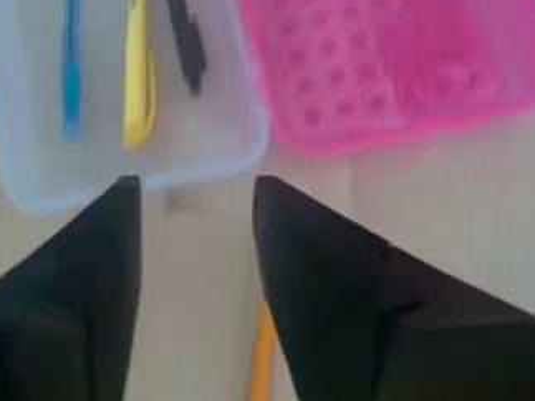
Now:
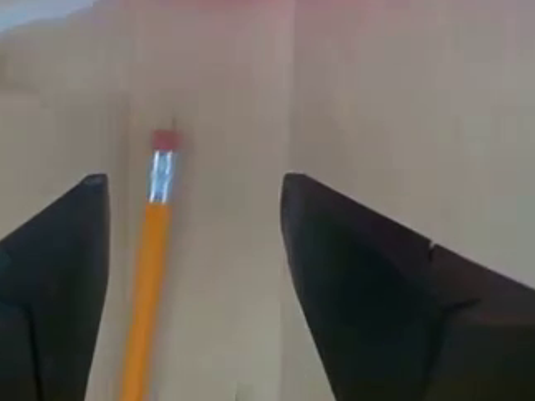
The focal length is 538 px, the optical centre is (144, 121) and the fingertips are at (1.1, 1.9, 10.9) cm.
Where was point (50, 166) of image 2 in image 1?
[209, 265]
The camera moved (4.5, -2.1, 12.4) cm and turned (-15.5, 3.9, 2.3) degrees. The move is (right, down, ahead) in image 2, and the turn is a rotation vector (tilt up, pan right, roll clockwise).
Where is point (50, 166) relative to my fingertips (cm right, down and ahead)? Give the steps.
Match in image 1: (209, 265)
Lens distortion: small
With the camera's turn undone = (209, 265) rotated by (15.5, -3.9, -2.3) degrees = (173, 114)
Parallax in x = 173 - 50 = 123 px
Pixels from centre = 173 - 144 = 29 px
Depth = (focal length * move right - pixels from centre * move ahead) / parallax = (538 * 4.5 - 29 * 12.4) / 123 = (2421 - 359.6) / 123 = 2061.4 / 123 = 16.8 cm
Right of the camera = (x - centre x) * depth / focal length = (50 - 144) * 16.8 / 538 = -2.9 cm
Down from the camera = (y - centre y) * depth / focal length = (166 - 121) * 16.8 / 538 = 1.4 cm
Offset = (right, down, depth) - fingertips = (-2.9, 1.4, 16.8) - (1.1, 1.9, 10.9) = (-4.0, -0.5, 5.9) cm
Between the fingers? no
